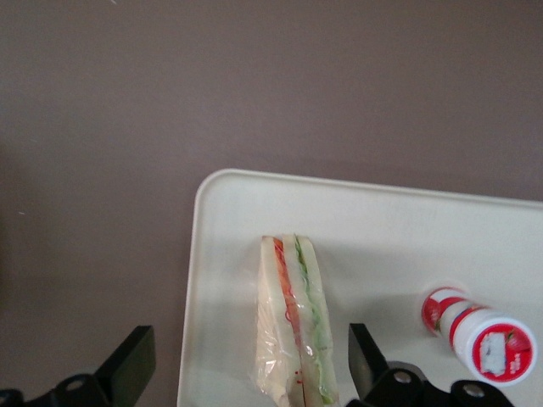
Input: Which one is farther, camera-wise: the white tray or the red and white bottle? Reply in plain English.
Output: the white tray
